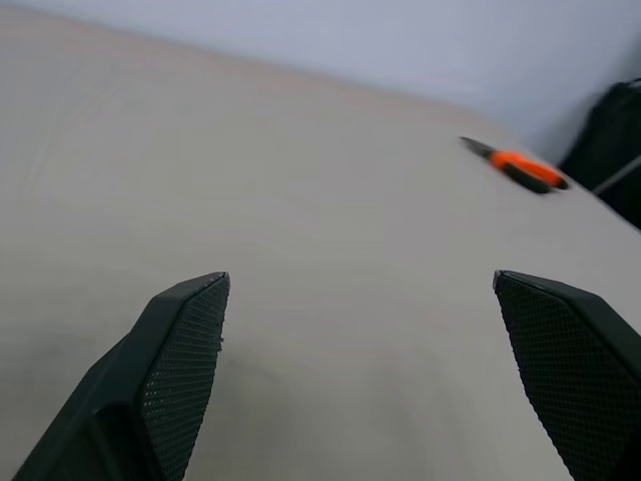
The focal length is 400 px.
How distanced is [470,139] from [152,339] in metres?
0.556

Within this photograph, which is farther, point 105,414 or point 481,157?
point 481,157

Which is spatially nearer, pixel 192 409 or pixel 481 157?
pixel 192 409

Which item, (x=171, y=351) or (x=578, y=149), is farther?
(x=578, y=149)

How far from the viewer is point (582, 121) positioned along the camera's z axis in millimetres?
839

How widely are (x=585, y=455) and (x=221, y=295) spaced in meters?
0.081

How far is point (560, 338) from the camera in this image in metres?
0.076

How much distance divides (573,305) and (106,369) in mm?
82

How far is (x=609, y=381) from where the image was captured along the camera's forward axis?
64mm

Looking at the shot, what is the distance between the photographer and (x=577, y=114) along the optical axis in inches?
32.87

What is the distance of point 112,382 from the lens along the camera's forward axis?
0.060 meters

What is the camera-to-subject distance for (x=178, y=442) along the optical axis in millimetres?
70

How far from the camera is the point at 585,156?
34.05 inches

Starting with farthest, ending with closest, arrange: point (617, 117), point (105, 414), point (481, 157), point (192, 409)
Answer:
point (617, 117) → point (481, 157) → point (192, 409) → point (105, 414)

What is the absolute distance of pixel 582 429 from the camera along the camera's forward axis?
7.0 centimetres

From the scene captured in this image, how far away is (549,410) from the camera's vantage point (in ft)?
0.262

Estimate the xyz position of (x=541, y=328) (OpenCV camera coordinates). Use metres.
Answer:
(0.047, 0.018, 0.083)

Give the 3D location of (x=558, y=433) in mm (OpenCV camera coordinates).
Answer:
(47, 37, 76)

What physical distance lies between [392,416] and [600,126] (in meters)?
0.964

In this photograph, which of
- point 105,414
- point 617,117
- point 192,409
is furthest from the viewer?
point 617,117

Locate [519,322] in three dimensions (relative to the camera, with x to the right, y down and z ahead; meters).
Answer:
(0.047, 0.019, 0.091)
